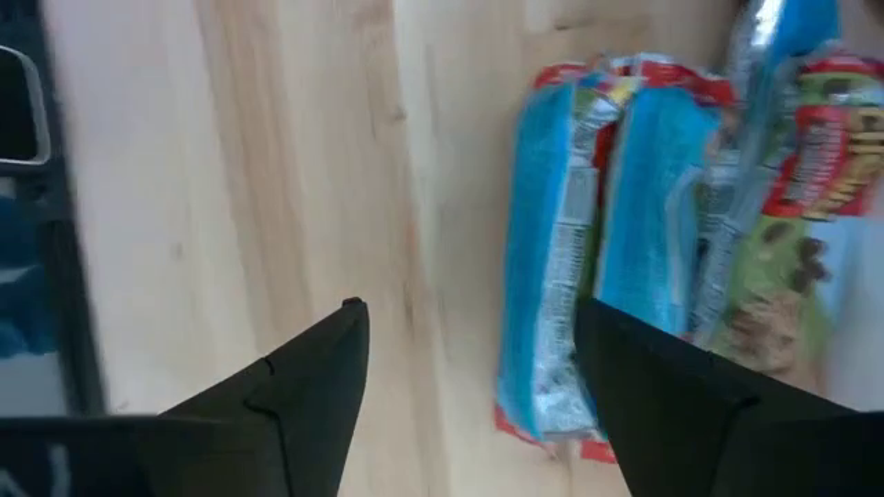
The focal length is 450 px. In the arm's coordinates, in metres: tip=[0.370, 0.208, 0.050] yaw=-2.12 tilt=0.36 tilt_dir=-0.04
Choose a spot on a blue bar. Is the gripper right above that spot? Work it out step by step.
Blue bar: pixel (587, 262)
Going straight down, the gripper lands at: (496, 289)
Offset right in the image ≈ 0.029 m
Offset up in the image ≈ 0.012 m
Image right, in the arm's axes = (cos(yaw), sin(yaw)) = (cos(-2.12), sin(-2.12)) = (-0.522, -0.853)
Image up, in the arm's axes = (-sin(yaw), cos(yaw)) = (0.853, -0.522)
Move = offset right × image right + offset up × image up = 0.029 × (-0.522, -0.853) + 0.012 × (0.853, -0.522) = (-0.005, -0.031) m
Goal = tip + move = (0.370, 0.208) + (-0.005, -0.031) = (0.365, 0.177) m
Distance to move = √((-0.005)² + (-0.031)²) = 0.031 m
Lined up (within 0.02 m)? 0.031 ≥ 0.02, so no
